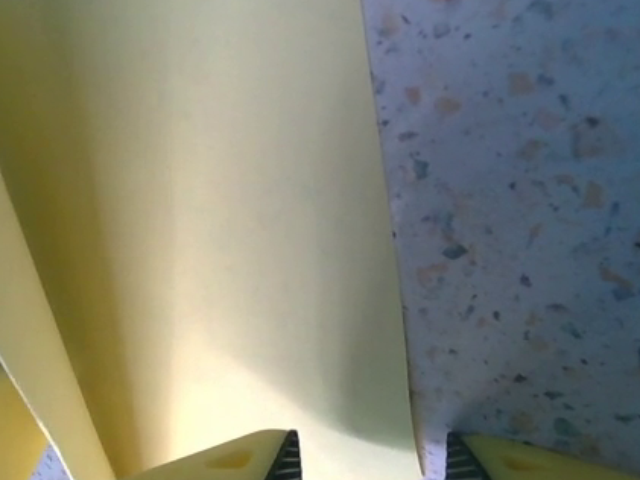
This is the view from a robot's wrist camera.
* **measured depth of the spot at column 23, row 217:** 141 millimeters
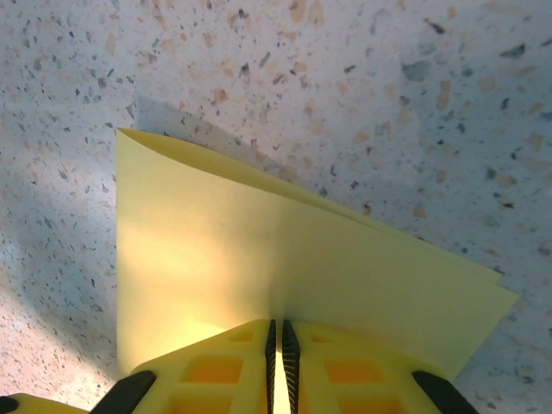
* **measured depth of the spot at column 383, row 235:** 71 millimeters
